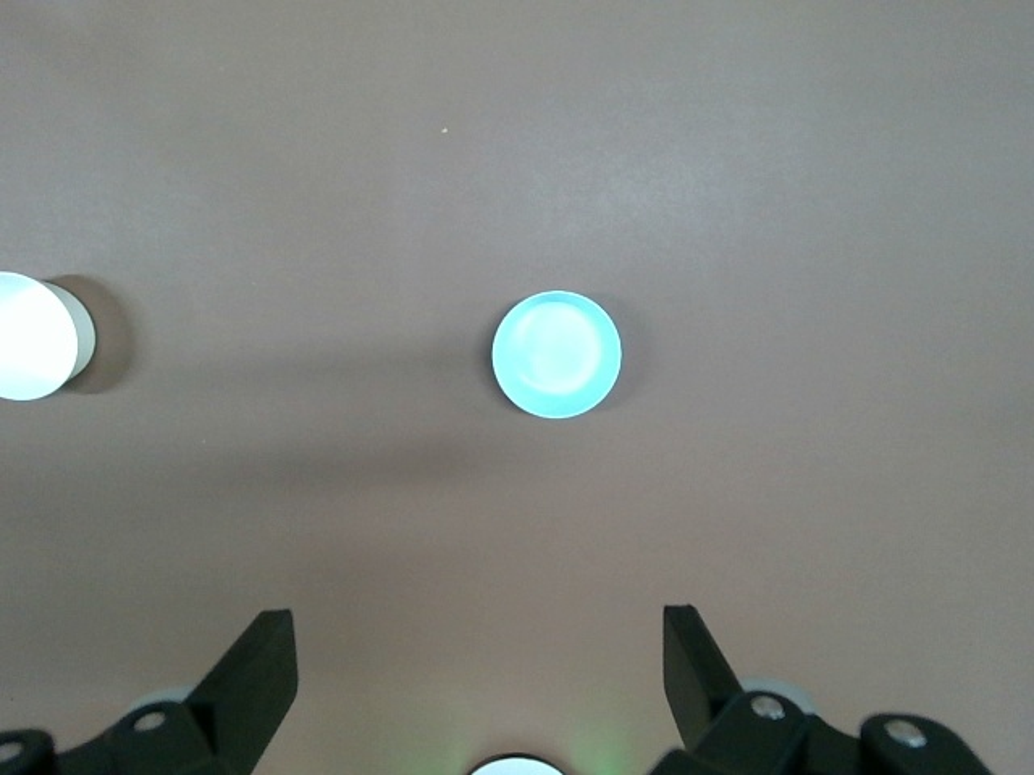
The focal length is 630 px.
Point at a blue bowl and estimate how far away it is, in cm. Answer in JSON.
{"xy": [556, 354], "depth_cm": 61.5}
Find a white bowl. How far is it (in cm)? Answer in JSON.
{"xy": [36, 335], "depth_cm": 57.3}
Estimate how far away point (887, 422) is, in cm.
63.7
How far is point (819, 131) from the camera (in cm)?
58.0
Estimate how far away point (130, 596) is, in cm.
68.8
